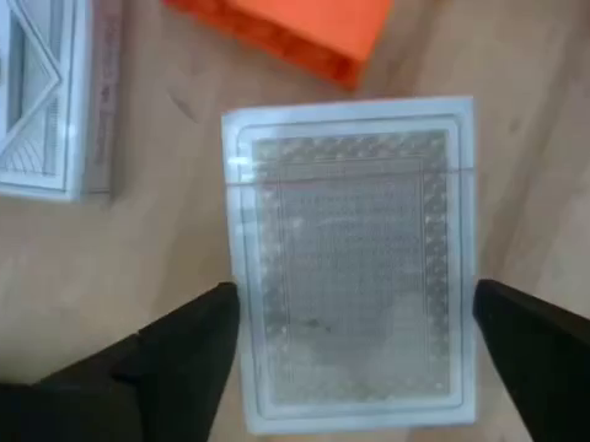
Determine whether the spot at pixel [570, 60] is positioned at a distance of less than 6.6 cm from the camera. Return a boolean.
false
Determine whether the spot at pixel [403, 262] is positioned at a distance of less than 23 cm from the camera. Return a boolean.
true
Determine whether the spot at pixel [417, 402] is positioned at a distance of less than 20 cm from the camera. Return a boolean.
true
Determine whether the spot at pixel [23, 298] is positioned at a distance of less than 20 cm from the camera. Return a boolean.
true
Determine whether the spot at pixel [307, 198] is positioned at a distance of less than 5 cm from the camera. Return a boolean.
false
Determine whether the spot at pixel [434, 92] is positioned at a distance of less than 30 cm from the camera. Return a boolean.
true
